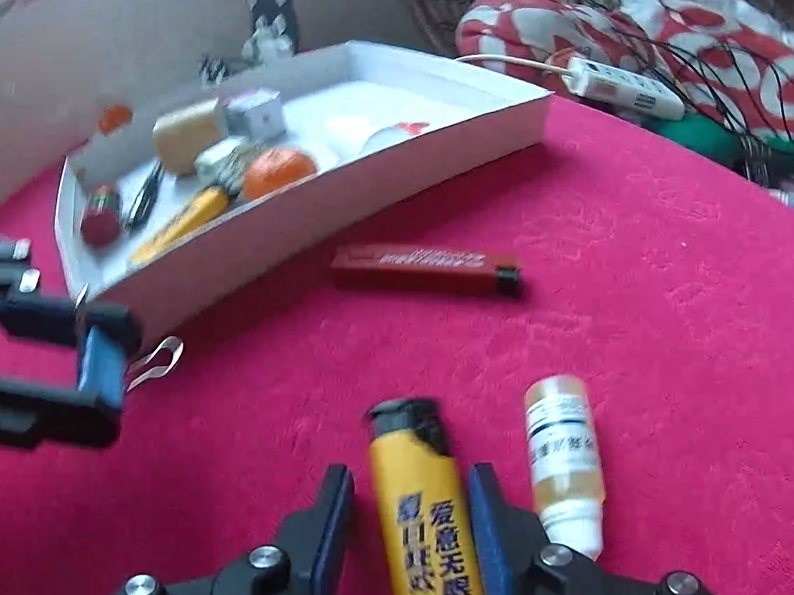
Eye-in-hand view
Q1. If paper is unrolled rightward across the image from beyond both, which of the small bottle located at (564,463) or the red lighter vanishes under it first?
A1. the red lighter

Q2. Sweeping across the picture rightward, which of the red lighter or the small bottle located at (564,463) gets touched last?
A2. the small bottle

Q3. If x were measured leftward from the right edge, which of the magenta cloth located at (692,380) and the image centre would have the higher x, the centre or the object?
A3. the centre

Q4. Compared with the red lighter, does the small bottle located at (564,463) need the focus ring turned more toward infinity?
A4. no

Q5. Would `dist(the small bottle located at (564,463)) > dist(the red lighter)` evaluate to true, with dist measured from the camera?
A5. no

